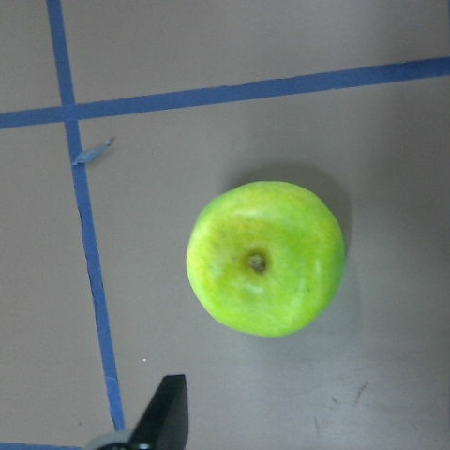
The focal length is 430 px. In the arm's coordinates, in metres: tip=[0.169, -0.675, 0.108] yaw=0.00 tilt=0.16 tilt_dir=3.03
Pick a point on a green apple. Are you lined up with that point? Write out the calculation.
Green apple: at (266, 248)
Where the gripper would land: (332, 302)
Error right in the picture ~ -0.026 m
Error up in the picture ~ 0.043 m
Picture right, in the arm's axes = (cos(yaw), sin(yaw)) = (cos(0.00), sin(0.00)) = (1.000, 0.000)
Picture up, in the arm's axes = (-sin(yaw), cos(yaw)) = (0.000, 1.000)
Move = error right * picture right + error up * picture up = -0.026 * (1.000, 0.000) + 0.043 * (0.000, 1.000) = (-0.026, 0.043) m
Target = tip + move = (0.169, -0.675) + (-0.026, 0.043) = (0.143, -0.632) m
Length of the move = sqrt((-0.026)**2 + 0.043**2) = 0.050 m
Lined up (within 0.02 m)? 0.050 >= 0.02, so no
